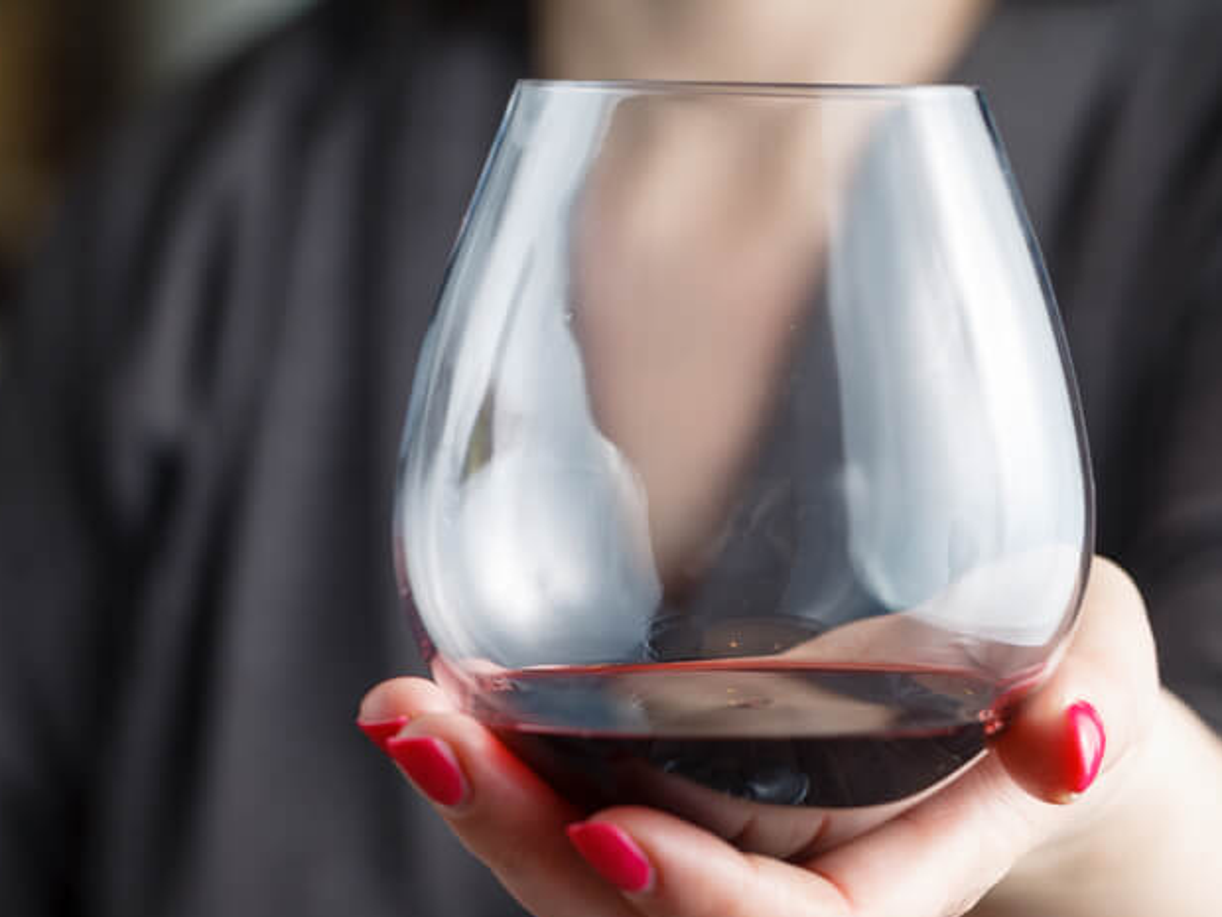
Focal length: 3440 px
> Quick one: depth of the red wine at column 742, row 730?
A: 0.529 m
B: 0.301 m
A
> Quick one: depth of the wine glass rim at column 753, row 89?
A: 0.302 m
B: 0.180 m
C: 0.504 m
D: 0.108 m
C
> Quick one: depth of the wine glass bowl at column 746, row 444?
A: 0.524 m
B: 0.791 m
A
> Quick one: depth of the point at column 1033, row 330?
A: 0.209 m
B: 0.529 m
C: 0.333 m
B
